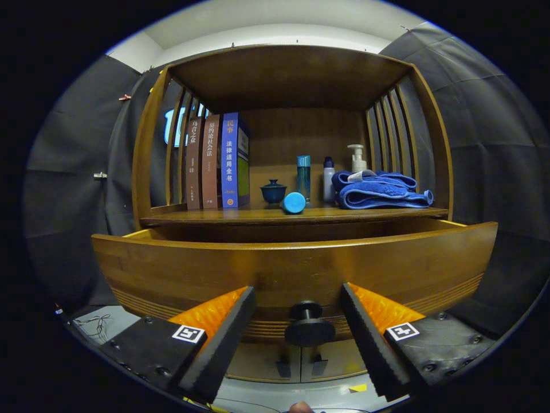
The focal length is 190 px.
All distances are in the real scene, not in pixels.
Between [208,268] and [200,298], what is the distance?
4.0 centimetres

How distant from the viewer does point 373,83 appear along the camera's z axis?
1.119 feet

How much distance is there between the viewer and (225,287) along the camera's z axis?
0.139 m

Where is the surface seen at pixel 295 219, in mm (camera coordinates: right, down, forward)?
(27, 19, 240)

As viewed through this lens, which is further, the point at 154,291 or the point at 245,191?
the point at 245,191

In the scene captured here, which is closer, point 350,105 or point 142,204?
point 142,204

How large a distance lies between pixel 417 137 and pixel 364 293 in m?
1.038

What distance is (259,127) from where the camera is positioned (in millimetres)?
580

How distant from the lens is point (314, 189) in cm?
59.0

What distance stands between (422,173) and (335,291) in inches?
36.99

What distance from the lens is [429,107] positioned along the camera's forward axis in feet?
0.718

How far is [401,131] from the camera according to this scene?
35.1 centimetres

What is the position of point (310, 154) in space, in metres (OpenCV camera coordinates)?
(0.110, -0.196, 0.579)

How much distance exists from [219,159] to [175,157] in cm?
11.5

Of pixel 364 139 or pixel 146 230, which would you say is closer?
pixel 146 230

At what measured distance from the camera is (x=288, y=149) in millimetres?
582

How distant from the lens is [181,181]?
0.408 meters

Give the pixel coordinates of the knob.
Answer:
(307, 326)
